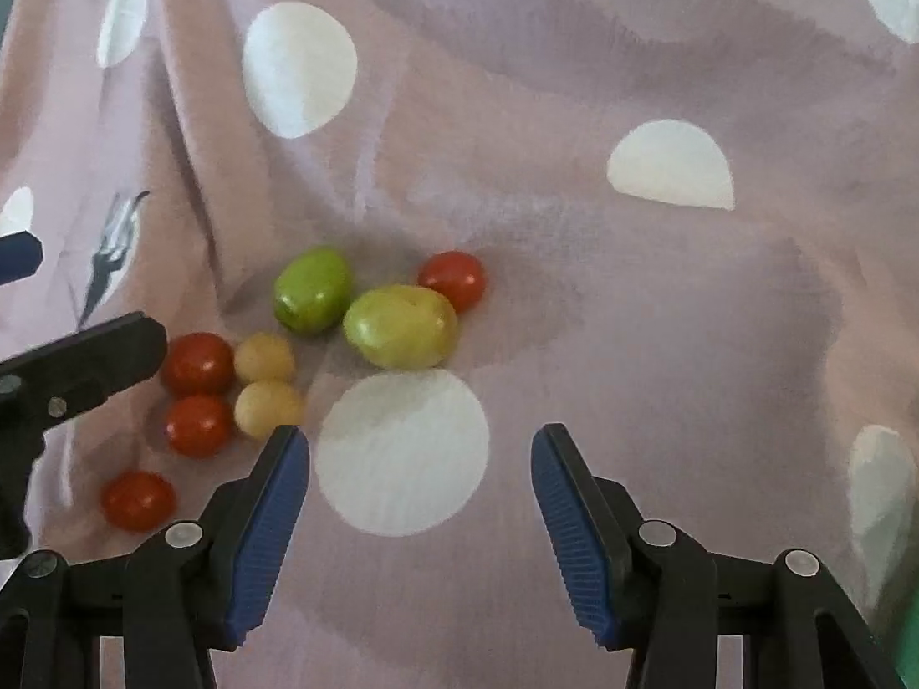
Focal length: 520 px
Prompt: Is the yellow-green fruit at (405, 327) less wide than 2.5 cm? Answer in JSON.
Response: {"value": false}

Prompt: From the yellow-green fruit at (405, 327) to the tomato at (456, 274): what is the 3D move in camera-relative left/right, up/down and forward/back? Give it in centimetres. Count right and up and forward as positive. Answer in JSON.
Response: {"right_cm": 2.0, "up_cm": 2.1, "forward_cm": 2.1}

